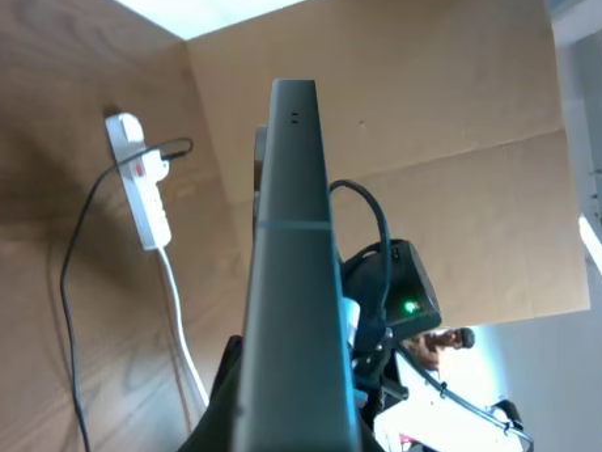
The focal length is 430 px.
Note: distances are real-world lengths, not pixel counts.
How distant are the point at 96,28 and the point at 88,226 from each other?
32.1 cm

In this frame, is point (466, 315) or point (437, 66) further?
point (466, 315)

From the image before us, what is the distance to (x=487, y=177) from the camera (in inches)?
36.44

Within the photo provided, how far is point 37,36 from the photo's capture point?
50.2 centimetres

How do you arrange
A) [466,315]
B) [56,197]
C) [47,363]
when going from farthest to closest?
[466,315] > [56,197] > [47,363]

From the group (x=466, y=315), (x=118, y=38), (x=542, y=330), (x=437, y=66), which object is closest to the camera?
(x=118, y=38)

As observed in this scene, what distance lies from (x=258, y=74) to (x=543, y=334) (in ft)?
11.934

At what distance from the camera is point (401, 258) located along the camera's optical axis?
0.303m

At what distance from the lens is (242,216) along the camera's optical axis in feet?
3.461

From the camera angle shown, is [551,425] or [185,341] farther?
[551,425]

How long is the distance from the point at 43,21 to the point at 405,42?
0.677 m

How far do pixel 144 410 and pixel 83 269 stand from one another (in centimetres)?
21.3

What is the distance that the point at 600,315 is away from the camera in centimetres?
354.1

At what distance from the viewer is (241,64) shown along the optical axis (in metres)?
0.977

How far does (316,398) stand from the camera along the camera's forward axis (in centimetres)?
6.3

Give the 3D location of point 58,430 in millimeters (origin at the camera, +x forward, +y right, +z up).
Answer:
(416, -246, -206)

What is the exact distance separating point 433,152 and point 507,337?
10.843 feet

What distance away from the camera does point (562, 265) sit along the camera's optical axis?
0.933 m

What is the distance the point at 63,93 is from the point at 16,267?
0.245 metres

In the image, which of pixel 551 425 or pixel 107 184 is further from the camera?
pixel 551 425

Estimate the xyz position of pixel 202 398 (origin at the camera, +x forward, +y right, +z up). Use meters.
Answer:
(0.726, -0.171, -0.298)

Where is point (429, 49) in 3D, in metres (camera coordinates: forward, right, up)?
(0.897, 0.268, 0.370)

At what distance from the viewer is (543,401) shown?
12.260 feet
